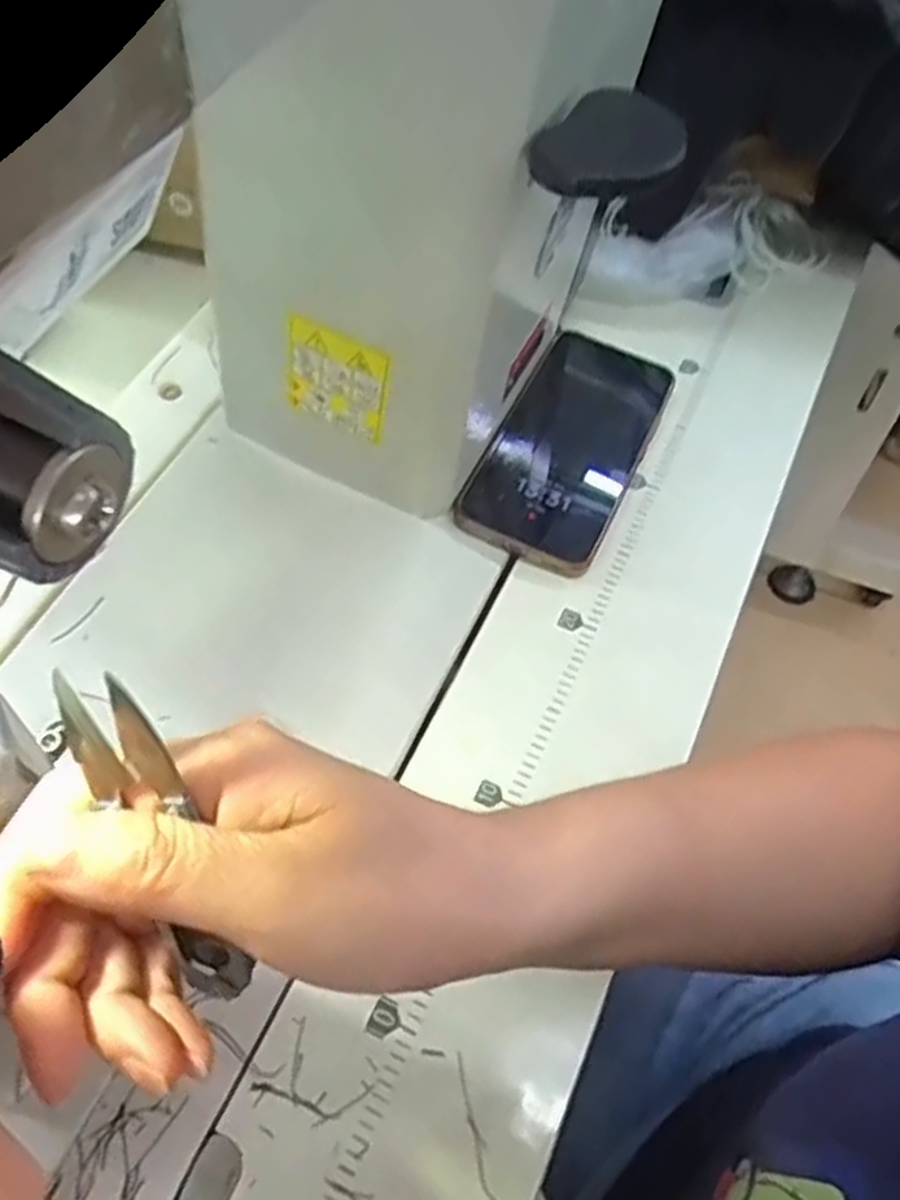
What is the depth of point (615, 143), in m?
0.293
